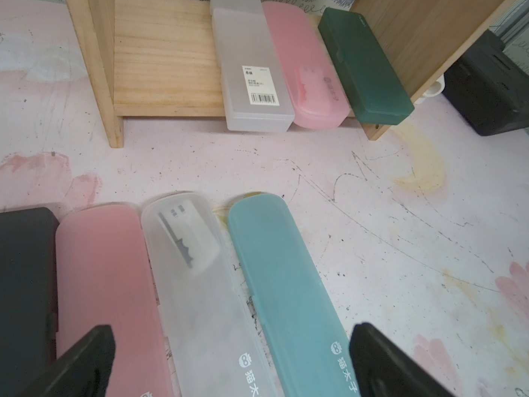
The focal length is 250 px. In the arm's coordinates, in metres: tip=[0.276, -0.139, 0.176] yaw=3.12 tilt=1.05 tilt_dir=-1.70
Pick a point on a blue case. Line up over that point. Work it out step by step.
Blue case: at (305, 336)
Going straight down, the gripper lands at: (199, 354)
Offset right in the picture: about 0.102 m
Offset up in the picture: about 0.014 m
Picture right, in the arm's axes = (cos(yaw), sin(yaw)) = (cos(3.12), sin(3.12)) = (-1.000, 0.022)
Picture up, in the arm's axes = (-sin(yaw), cos(yaw)) = (-0.022, -1.000)
Move = offset right * picture right + offset up * picture up = 0.102 * (-1.000, 0.022) + 0.014 * (-0.022, -1.000) = (-0.102, -0.012) m
New position = tip + move = (0.276, -0.139) + (-0.102, -0.012) = (0.174, -0.151) m
Length of the move = sqrt((-0.102)^2 + (-0.012)^2) = 0.103 m
Lined up already (within 0.02 m)? 0.103 >= 0.02, so no
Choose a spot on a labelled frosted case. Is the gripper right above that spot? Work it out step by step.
Labelled frosted case: at (218, 354)
Going straight down, the gripper lands at: (199, 354)
Offset right in the picture: about 0.016 m
Offset up in the picture: about 0.000 m
Picture right, in the arm's axes = (cos(yaw), sin(yaw)) = (cos(3.12), sin(3.12)) = (-1.000, 0.022)
Picture up, in the arm's axes = (-sin(yaw), cos(yaw)) = (-0.022, -1.000)
Move = offset right * picture right + offset up * picture up = 0.016 * (-1.000, 0.022) + 0.000 * (-0.022, -1.000) = (-0.016, 0.000) m
New position = tip + move = (0.276, -0.139) + (-0.016, 0.000) = (0.260, -0.139) m
Length of the move = sqrt((-0.016)^2 + 0.000^2) = 0.016 m
Lined up (within 0.02 m)? 0.016 < 0.02, so yes
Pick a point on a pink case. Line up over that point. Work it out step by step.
Pink case: at (105, 286)
Going straight down, the gripper lands at: (199, 354)
Offset right in the picture: about -0.087 m
Offset up in the picture: about 0.047 m
Picture right, in the arm's axes = (cos(yaw), sin(yaw)) = (cos(3.12), sin(3.12)) = (-1.000, 0.022)
Picture up, in the arm's axes = (-sin(yaw), cos(yaw)) = (-0.022, -1.000)
Move = offset right * picture right + offset up * picture up = -0.087 * (-1.000, 0.022) + 0.047 * (-0.022, -1.000) = (0.086, -0.049) m
New position = tip + move = (0.276, -0.139) + (0.086, -0.049) = (0.362, -0.188) m
Length of the move = sqrt(0.086^2 + (-0.049)^2) = 0.099 m
Lined up already (within 0.02 m)? 0.099 >= 0.02, so no
